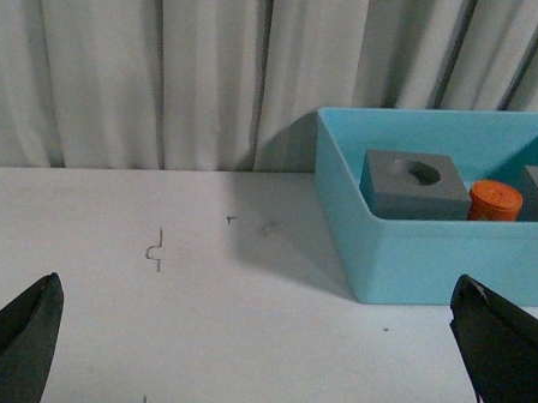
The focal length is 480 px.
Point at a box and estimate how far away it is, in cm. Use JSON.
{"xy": [398, 262], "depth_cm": 41.5}
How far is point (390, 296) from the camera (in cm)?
44.4
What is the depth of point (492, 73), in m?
0.56
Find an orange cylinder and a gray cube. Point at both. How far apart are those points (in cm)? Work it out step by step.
Orange cylinder: pixel (496, 202), depth ≈ 45.3 cm
Gray cube: pixel (405, 185), depth ≈ 47.6 cm
Difference in the image plane ≈ 8.0 cm
Depth difference = 47.6 − 45.3 = 2.3 cm
Straight-line distance = √(difference in the image plane² + depth difference²) = √(8.0² + 2.3²) = 8.3 cm
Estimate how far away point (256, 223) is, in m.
0.56
